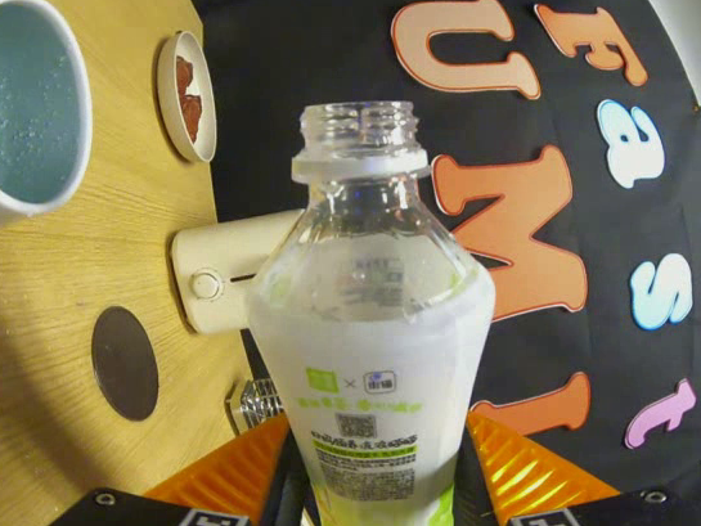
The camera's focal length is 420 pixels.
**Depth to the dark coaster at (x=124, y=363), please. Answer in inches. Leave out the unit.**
11.0

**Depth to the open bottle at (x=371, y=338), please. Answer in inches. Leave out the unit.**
3.1

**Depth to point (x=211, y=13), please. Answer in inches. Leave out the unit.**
26.7

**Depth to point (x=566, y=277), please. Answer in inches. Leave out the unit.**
29.0

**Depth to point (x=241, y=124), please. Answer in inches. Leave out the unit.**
26.8

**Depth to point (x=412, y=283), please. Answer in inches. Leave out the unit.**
3.3

